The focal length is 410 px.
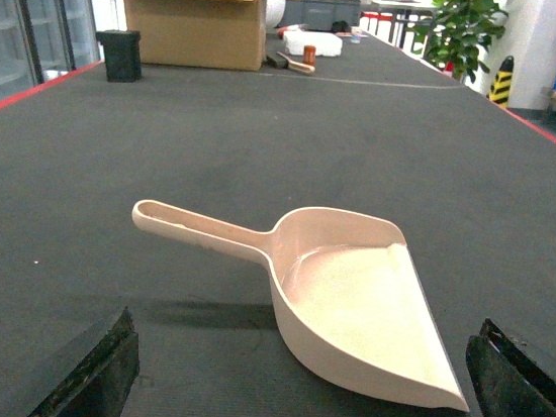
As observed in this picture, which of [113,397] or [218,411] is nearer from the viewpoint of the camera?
[113,397]

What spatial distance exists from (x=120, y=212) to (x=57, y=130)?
17.23 inches

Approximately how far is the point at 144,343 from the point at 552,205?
585mm

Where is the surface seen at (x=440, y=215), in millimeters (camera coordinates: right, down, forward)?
(221, 10, 556)

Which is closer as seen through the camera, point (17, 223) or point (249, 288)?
point (249, 288)

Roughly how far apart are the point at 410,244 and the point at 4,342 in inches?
16.47

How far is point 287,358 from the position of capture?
0.327 metres

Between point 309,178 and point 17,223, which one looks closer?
point 17,223

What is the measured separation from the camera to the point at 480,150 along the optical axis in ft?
2.603

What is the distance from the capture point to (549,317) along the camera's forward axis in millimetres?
382

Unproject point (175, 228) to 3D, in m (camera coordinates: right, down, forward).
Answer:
(-0.088, 0.017, 0.348)

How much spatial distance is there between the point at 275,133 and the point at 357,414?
650 millimetres

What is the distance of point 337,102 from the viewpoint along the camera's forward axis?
107.4 cm

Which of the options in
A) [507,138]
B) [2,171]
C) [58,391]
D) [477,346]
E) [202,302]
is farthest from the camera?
[507,138]

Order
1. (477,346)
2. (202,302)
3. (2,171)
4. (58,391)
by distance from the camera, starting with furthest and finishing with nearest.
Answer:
1. (2,171)
2. (202,302)
3. (477,346)
4. (58,391)

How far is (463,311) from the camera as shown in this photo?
1.264 ft

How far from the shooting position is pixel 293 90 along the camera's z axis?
1.201 meters

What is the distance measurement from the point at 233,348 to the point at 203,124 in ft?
2.154

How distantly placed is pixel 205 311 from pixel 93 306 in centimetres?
10.4

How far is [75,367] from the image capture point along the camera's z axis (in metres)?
0.076

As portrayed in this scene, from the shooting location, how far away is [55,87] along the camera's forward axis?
47.40 inches

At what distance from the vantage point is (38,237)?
1.530 ft

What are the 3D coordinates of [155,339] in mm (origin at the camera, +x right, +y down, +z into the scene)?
(-105, 113, 344)
